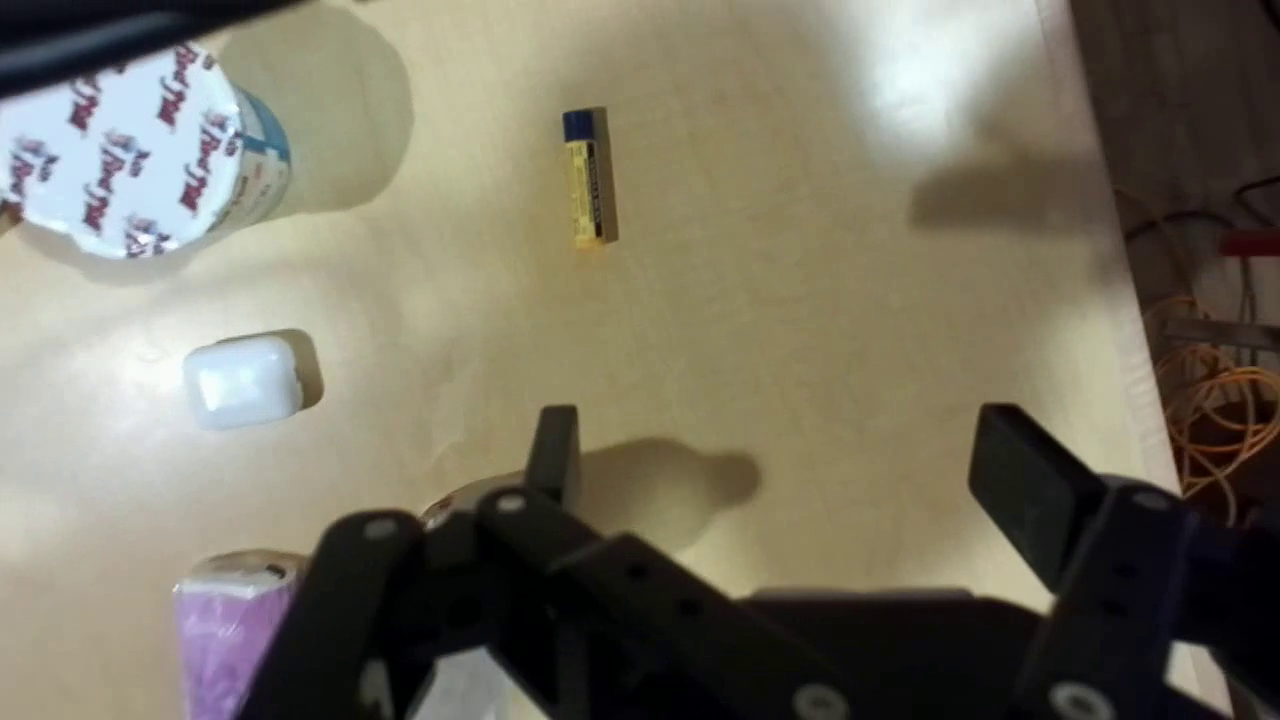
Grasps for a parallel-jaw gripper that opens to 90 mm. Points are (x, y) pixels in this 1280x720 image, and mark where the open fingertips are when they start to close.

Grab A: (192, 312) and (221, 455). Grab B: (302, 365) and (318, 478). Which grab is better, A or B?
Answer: A

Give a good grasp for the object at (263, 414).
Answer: [[174, 391], [322, 368]]

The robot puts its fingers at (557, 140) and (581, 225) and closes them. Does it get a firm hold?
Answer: No

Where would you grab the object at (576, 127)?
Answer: [[548, 183], [618, 178]]

